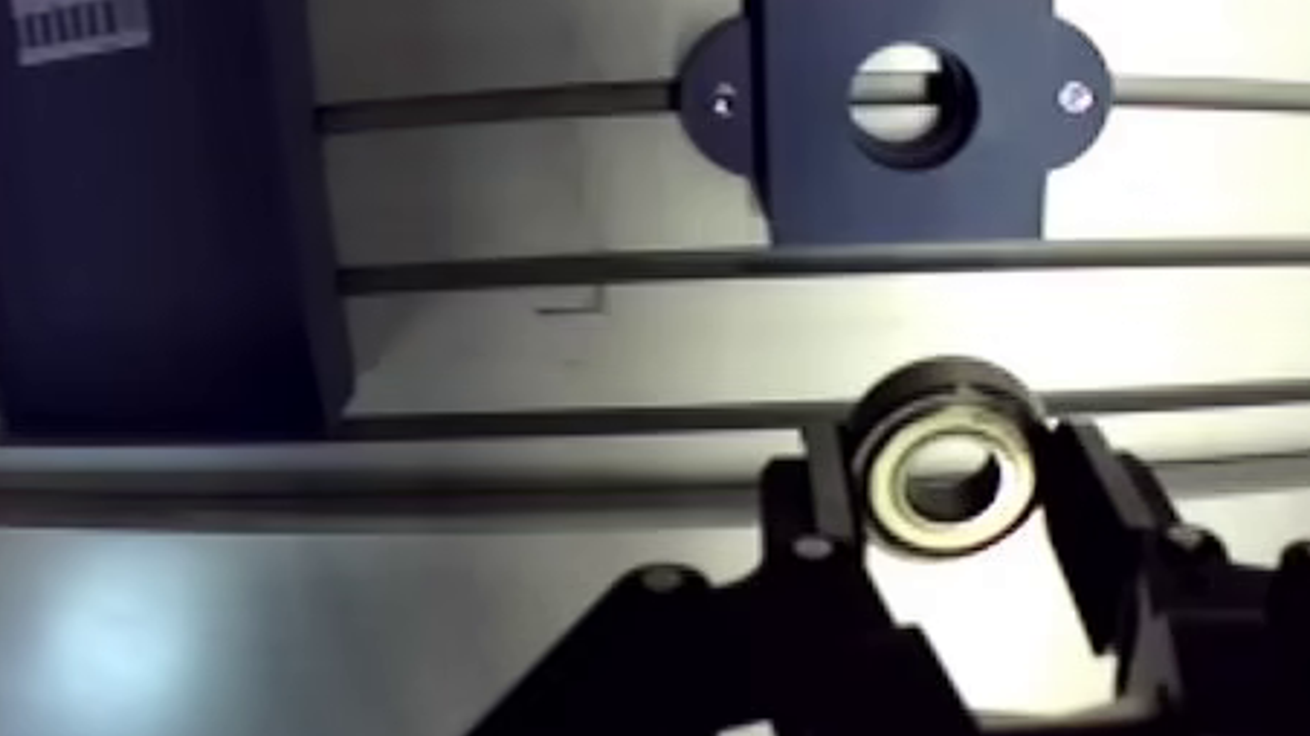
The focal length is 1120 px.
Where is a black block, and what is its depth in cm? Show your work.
Position in the image: (812, 152)
Edge pixels: (676, 101), (1111, 101)
Apparent size = 1111 - 676 = 435 px
True size: about 12.0 cm
Distance from the camera = focal length * true size / apparent size = 1120 * 12.0 / 435 = 30.9 cm
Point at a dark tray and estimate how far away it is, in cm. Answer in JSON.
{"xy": [137, 178], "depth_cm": 29.7}
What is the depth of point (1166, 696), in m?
0.11
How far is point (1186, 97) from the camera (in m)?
0.31
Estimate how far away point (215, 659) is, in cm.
36.4
